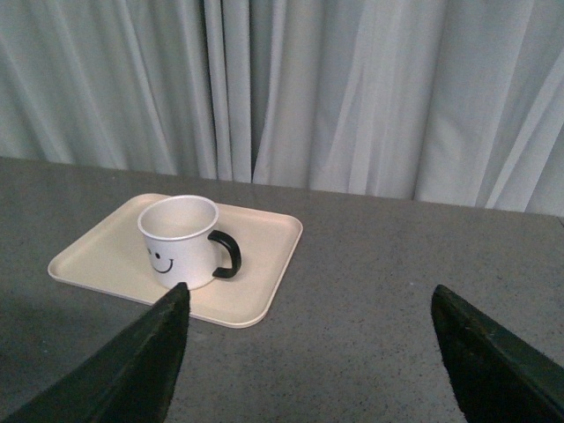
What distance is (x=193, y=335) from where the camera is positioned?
37.5cm

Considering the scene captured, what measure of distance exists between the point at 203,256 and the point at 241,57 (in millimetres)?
312

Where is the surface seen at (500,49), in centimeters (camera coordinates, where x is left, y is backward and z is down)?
(-27.7, -44.1, -21.1)

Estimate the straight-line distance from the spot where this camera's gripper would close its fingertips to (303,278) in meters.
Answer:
0.355

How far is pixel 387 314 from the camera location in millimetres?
400

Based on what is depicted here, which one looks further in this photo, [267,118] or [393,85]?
[267,118]

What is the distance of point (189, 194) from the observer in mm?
651

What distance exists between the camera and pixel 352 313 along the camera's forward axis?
40.1 centimetres

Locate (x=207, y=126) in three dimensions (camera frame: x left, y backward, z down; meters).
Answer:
(0.133, -0.625, -0.159)

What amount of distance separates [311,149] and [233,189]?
0.164 m

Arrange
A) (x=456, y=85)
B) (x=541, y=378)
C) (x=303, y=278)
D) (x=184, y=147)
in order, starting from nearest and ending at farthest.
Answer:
(x=541, y=378), (x=303, y=278), (x=456, y=85), (x=184, y=147)

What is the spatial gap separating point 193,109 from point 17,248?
13.52 inches

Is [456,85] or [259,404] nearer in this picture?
[259,404]

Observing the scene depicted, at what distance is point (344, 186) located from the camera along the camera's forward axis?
25.21 inches

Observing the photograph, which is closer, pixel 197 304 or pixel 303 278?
pixel 197 304

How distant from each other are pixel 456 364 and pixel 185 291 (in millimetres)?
71

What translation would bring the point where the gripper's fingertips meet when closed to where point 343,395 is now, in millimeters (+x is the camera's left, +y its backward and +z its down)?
(-48, -220, 143)

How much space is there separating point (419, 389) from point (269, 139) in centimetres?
44.0

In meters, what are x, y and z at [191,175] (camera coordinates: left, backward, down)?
(0.185, -0.717, -0.081)

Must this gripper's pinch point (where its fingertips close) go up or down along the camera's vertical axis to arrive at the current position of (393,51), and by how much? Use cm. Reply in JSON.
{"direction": "up", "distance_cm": 25.7}

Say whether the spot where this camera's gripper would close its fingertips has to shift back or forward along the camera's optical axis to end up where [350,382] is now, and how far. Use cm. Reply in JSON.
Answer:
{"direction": "forward", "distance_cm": 23.0}

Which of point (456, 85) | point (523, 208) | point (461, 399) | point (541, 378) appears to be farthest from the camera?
point (523, 208)

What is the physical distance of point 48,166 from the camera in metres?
0.753

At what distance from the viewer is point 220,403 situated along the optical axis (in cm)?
31.4

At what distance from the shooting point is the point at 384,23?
476 millimetres

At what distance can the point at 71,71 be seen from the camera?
2.081 feet

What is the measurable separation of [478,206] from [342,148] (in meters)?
0.252
